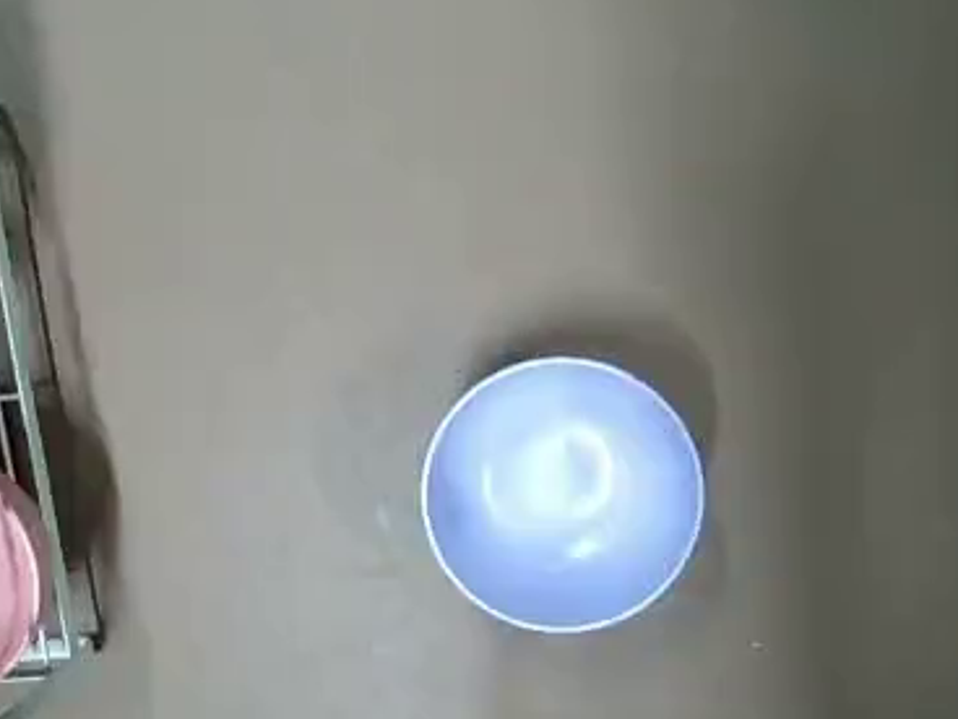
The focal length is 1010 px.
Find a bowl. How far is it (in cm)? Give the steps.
Location: (563, 493)
Opposite edges: (423, 496), (704, 496)
Apparent size = 704 - 423 = 281 px
Physical size ≈ 14.3 cm
Depth = focal length · physical size / apparent size = 1010 · 14.3 / 281 = 51.4 cm
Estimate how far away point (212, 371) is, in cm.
54.9
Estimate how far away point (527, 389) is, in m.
0.522
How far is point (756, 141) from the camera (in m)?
0.501
